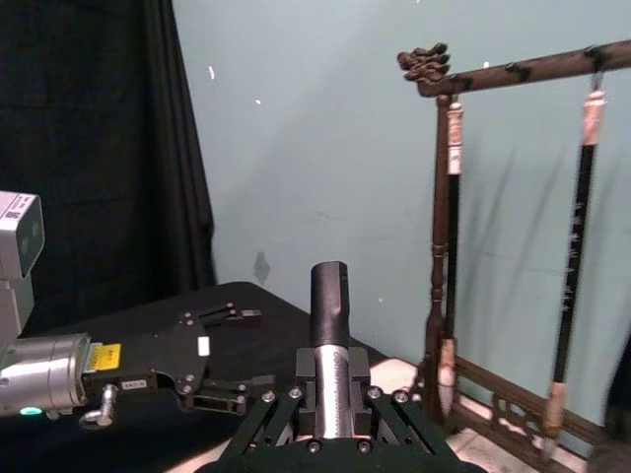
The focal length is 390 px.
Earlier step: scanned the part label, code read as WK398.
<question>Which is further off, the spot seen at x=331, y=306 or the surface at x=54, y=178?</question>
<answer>surface at x=54, y=178</answer>
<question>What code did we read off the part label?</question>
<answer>The part label code was WK398.</answer>
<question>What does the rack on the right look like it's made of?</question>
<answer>It looks like dark carved wood.</answer>
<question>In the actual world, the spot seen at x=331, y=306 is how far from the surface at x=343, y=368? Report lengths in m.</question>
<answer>0.026</answer>
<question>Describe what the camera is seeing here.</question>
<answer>A gripper at the bottom center holds an upright black and silver cylinder, with another robot arm and gripper over a black-covered surface on the left and a dark carved rack with hanging brushes against a pale blue-green wall on the right.</answer>
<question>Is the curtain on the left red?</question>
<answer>No, the curtain is black.</answer>
